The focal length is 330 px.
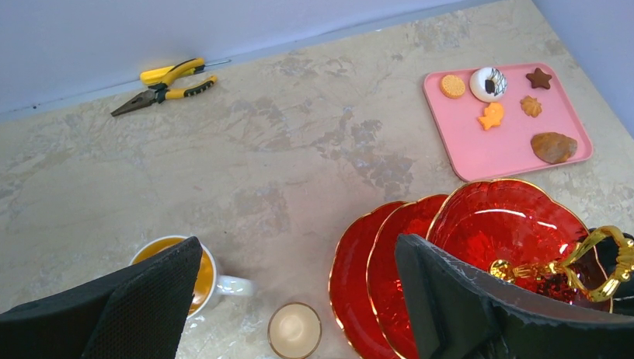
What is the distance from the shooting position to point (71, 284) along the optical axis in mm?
417

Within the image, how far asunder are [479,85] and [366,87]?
209 mm

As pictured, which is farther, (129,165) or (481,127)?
(481,127)

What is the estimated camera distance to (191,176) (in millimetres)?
491

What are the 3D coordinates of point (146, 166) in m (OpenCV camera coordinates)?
(-0.246, -0.018, 0.484)

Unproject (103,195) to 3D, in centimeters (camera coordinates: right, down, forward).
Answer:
(-29.4, 2.2, 46.1)

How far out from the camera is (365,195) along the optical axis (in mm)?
527

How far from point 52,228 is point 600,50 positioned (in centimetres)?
105.0

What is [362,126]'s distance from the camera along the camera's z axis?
568 mm

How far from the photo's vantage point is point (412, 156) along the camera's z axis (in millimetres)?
565

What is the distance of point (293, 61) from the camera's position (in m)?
0.590

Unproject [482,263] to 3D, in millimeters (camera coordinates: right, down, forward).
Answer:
(139, 70, 276)

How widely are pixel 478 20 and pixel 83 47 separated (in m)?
0.727

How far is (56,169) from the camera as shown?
462mm

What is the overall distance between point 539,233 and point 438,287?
234mm

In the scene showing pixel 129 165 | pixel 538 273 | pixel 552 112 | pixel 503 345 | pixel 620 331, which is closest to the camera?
pixel 620 331

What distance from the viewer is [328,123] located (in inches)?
21.99

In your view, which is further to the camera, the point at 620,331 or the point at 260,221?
the point at 260,221

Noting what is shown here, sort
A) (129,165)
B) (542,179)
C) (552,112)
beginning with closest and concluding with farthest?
(129,165)
(542,179)
(552,112)

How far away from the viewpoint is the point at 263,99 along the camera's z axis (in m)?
0.554

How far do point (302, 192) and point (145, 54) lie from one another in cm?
31.9

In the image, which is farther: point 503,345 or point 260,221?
point 260,221

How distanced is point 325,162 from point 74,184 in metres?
0.358
